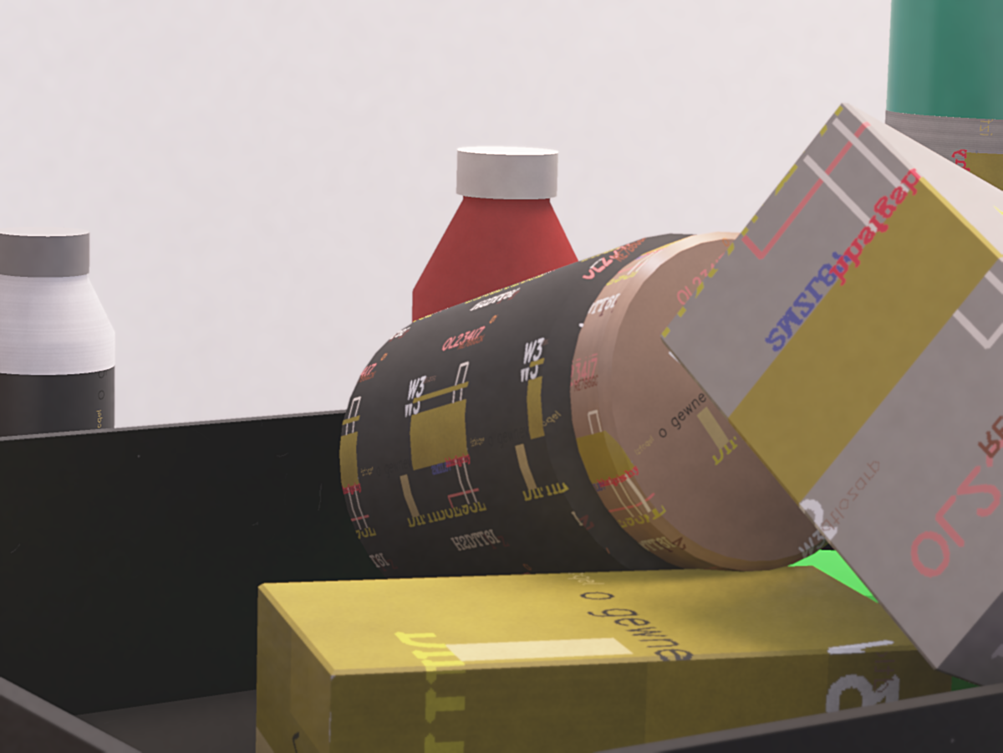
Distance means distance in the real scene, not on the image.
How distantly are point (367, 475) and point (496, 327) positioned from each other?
2.37 inches

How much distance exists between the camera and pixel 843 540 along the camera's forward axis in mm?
526

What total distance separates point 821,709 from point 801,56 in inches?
148.33

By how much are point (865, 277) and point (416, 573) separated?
0.574 feet

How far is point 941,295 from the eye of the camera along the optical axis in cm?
52.7

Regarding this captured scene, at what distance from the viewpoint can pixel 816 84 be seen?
13.898 feet

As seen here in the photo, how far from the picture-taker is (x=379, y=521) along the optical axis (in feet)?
2.215

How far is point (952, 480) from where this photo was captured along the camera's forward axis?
513mm

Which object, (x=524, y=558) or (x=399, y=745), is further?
(x=524, y=558)

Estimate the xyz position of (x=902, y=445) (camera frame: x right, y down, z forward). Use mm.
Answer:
(74, 13, 523)

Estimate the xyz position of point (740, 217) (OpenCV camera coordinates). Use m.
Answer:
(0.369, -0.244, 4.344)

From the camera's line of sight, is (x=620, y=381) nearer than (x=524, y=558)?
Yes

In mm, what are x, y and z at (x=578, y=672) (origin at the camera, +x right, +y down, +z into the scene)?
(14, 55, 525)

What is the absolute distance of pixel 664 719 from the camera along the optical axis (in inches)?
20.91

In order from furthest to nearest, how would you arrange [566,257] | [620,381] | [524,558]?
1. [566,257]
2. [524,558]
3. [620,381]

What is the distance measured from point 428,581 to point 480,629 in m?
0.042

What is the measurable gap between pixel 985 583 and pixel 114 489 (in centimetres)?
27.7

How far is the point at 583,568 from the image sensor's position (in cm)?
62.1

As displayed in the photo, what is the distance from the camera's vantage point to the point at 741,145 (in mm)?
4330

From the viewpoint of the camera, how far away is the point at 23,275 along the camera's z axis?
882 millimetres

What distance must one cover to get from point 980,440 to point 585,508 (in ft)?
0.385

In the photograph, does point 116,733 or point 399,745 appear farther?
point 116,733

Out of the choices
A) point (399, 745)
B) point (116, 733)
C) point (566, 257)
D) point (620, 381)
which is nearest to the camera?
point (399, 745)
